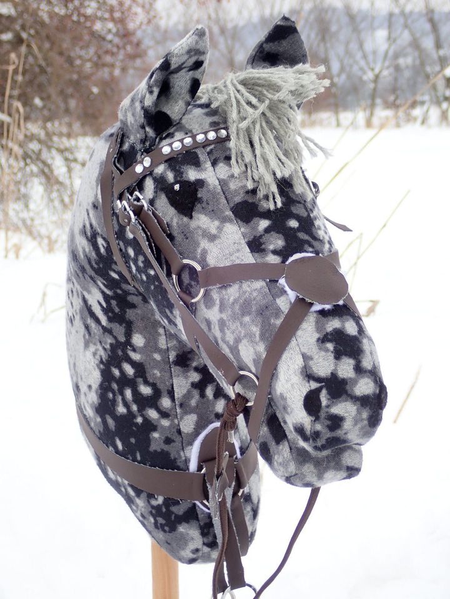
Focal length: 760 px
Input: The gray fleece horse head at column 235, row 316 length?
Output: around 386 millimeters
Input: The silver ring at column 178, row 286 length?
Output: around 33 millimeters
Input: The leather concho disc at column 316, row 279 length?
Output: around 45 millimeters
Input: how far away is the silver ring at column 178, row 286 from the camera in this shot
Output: around 566 millimeters
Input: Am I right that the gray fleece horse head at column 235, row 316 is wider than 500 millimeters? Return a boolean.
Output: false
